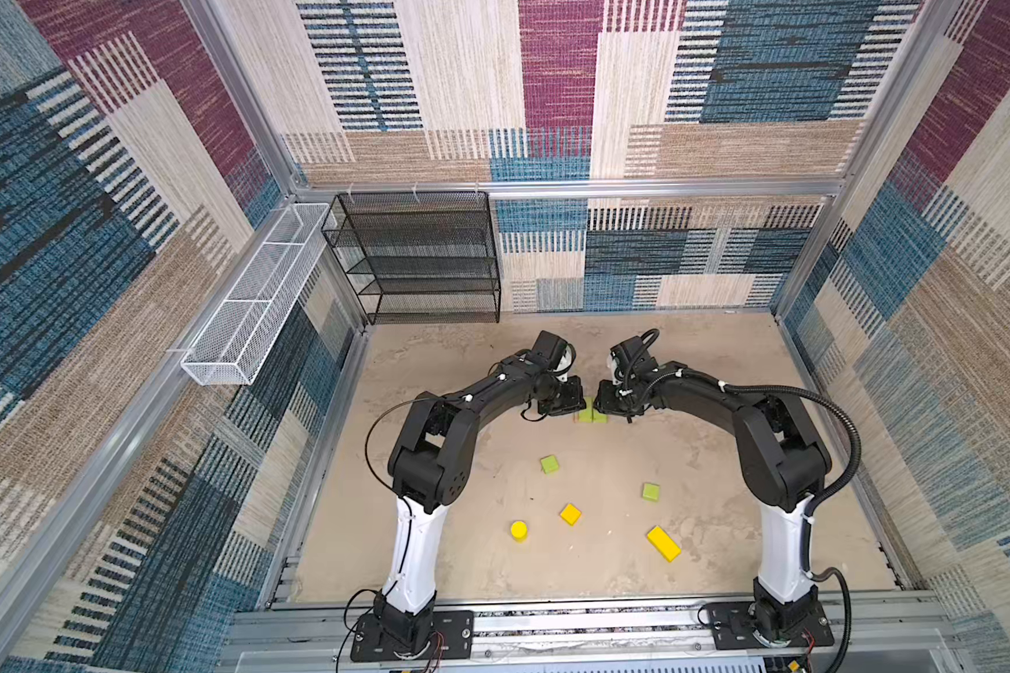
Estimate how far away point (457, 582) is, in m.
0.810
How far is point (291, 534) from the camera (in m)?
0.915
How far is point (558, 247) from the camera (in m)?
1.110
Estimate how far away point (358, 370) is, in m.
1.148
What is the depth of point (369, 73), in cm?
78.9
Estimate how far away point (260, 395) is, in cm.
85.1
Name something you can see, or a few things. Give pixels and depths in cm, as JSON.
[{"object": "white wire mesh basket", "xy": [243, 323], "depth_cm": 75.3}, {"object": "small yellow square block", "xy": [570, 514], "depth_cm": 87.3}, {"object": "long yellow block", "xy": [657, 537], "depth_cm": 84.6}, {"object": "aluminium front rail", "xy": [904, 644], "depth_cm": 73.9}, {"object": "yellow cylinder block", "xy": [520, 531], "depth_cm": 83.5}, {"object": "black wire shelf rack", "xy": [409, 259], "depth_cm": 112.6}]
